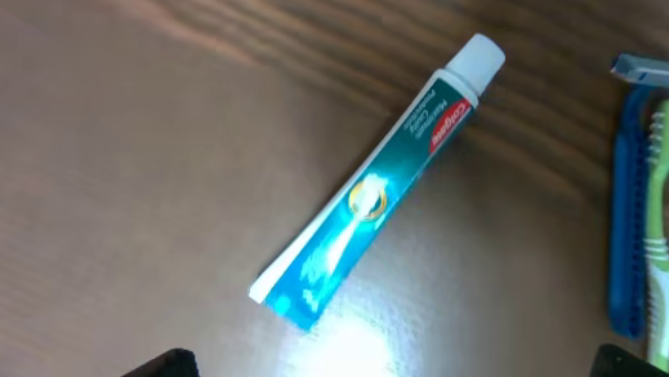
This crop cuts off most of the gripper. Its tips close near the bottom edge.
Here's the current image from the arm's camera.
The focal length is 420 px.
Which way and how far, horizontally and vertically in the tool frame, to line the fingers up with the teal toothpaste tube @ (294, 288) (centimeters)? left: 3.9, then down: 3.6
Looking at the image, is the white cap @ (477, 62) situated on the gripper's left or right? right
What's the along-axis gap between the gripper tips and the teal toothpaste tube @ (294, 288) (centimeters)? 8.1
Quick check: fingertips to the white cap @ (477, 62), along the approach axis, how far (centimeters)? 9.9
